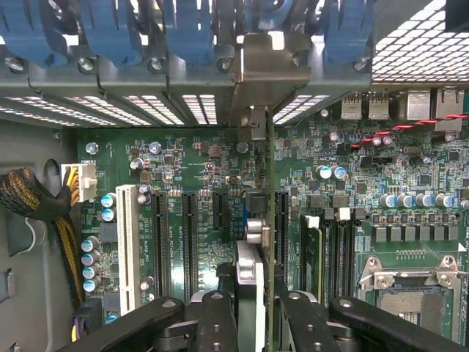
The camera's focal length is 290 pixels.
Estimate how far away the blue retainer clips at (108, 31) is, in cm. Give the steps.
Physical size ≈ 1.2 cm
Opposite edges: (86, 37), (135, 26)
Size in pixels = √((135 − 86)² + (37 − 26)²) = 50 px
Depth = focal length × physical size ÷ size in pixels = 290 × 1.2 ÷ 50 = 7.0 cm
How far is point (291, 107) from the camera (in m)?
0.124
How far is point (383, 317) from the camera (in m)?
0.090
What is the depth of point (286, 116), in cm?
15.4
